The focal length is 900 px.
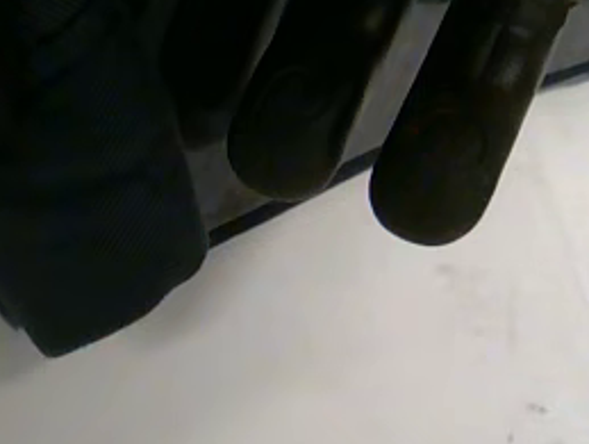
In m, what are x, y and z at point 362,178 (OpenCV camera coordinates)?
(0.015, -0.010, 0.217)

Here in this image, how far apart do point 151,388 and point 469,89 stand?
0.088 metres

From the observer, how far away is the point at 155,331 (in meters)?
0.176

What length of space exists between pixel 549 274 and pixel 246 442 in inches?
4.17

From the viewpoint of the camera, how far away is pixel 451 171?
0.403 feet

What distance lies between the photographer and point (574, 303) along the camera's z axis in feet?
0.835

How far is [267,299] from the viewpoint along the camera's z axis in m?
0.194

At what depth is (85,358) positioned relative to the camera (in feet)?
0.546

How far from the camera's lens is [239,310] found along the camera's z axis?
0.620ft

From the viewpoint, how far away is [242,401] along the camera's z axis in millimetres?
185

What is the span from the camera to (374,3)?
0.124 m

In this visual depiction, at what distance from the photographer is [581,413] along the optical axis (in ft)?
0.812

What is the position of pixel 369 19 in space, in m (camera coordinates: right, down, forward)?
(0.010, -0.027, 0.124)

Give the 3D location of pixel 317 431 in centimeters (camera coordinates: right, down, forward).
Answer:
(0.4, 4.5, 19.5)
